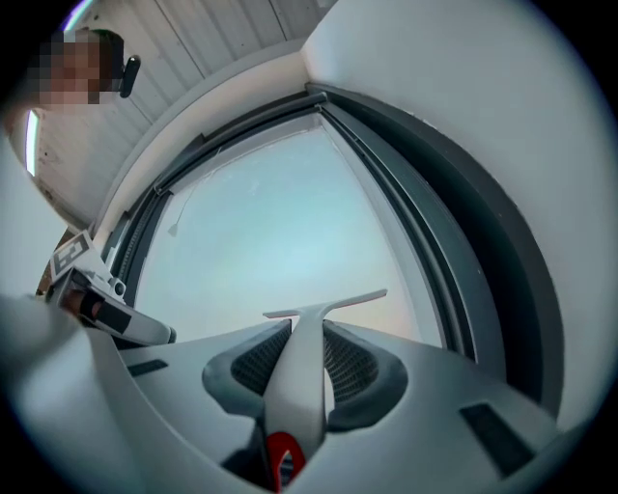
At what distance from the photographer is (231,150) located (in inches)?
17.19

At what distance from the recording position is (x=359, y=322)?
0.146m

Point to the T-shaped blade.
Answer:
(326, 307)

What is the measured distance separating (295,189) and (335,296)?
0.229m

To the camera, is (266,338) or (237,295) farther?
(237,295)

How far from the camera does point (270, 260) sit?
235mm

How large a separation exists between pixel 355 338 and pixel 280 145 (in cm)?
56.1

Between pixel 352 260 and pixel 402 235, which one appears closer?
pixel 402 235

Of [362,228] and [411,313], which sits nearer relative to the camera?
[411,313]

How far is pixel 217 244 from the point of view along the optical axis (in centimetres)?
29.3

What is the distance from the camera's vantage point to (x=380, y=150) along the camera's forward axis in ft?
0.523

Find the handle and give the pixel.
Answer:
(297, 377)

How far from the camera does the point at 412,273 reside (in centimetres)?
14.1

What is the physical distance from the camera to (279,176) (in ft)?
1.119

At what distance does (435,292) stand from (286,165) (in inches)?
15.87

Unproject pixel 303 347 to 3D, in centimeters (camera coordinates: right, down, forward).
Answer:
(-0.3, 7.2, 9.6)

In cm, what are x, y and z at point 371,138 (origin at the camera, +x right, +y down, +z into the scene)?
(9.5, -16.7, 17.7)

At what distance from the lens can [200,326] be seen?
0.623ft

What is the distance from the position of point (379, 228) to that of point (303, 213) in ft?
0.434
